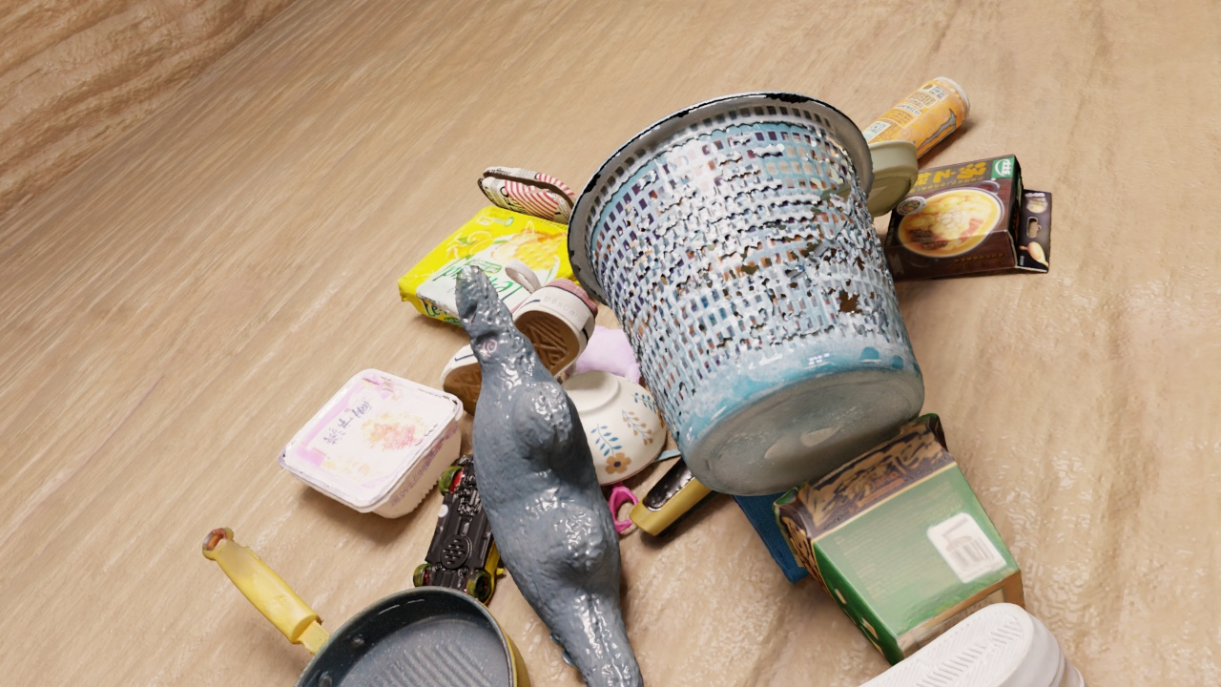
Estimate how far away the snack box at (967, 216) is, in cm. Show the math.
Opposite edges: (890, 217), (1052, 216)
True size: about 14.4 cm
Apparent size = sqrt((1052 - 890)^2 + (217 - 216)^2) = 162 px
Focal length: about 880 px
Depth = focal length * true size / apparent size = 880 * 14.4 / 162 = 78.2 cm
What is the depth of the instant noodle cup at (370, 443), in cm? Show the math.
Opposite edges: (426, 385), (331, 498)
True size: about 14.3 cm
Apparent size = sqrt((426 - 331)^2 + (498 - 385)^2) = 148 px
Depth = focal length * true size / apparent size = 880 * 14.3 / 148 = 85.0 cm
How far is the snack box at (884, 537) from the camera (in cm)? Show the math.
Opposite edges: (852, 461), (943, 632)
True size: about 11.7 cm
Apparent size = sqrt((943 - 852)^2 + (632 - 461)^2) = 194 px
Depth = focal length * true size / apparent size = 880 * 11.7 / 194 = 53.1 cm
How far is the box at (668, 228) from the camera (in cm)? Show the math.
Opposite edges: (665, 167), (665, 303)
True size: about 14.4 cm
Apparent size = 303 - 167 = 136 px
Depth = focal length * true size / apparent size = 880 * 14.4 / 136 = 93.2 cm
